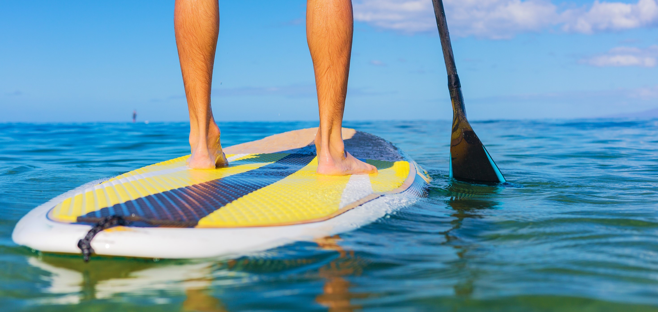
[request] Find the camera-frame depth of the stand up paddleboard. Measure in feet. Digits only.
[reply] 5.3
